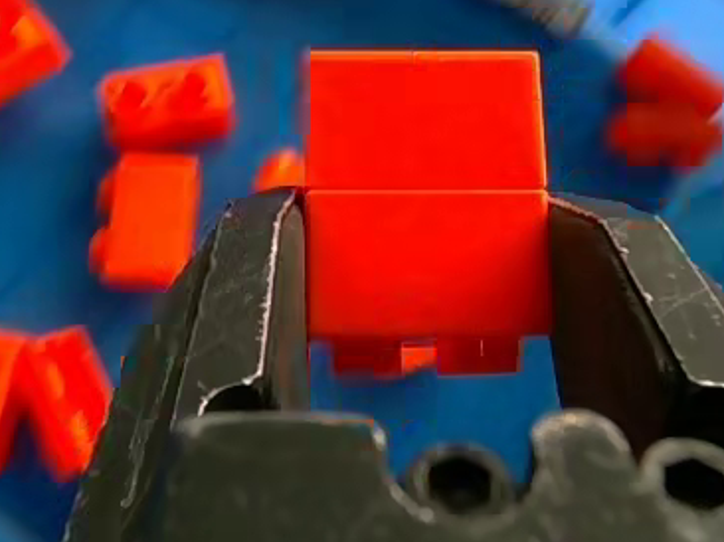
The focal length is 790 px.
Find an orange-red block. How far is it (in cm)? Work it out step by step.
Position in the image: (143, 248)
Opposite edges: (134, 289), (158, 155)
Span in pixels = √((158 − 134)² + (289 − 155)²) = 136 px
Actual span ≈ 3.1 cm
Distance from the camera = focal length × actual span / span in pixels = 790 × 3.1 / 136 = 18.0 cm
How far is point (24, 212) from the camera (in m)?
0.187
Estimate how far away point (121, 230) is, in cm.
17.1
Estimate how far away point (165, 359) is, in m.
0.068
